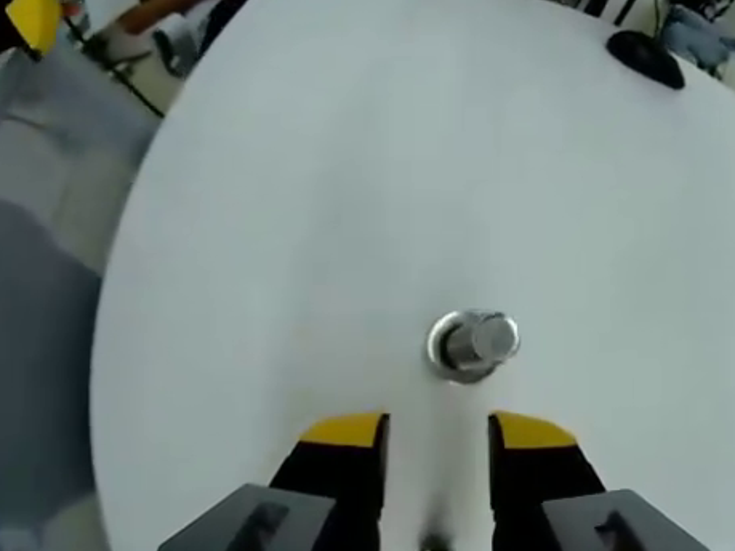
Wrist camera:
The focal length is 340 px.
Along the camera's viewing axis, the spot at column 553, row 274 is 0.18 meters out.
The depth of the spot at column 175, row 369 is 0.18 meters.
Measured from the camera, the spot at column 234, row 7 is 0.52 meters away.
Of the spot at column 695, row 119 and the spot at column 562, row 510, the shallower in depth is the spot at column 562, row 510.
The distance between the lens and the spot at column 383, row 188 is 0.20 meters.
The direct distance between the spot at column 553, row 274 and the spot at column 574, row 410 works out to 0.08 meters.
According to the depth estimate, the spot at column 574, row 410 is 0.15 meters from the camera.
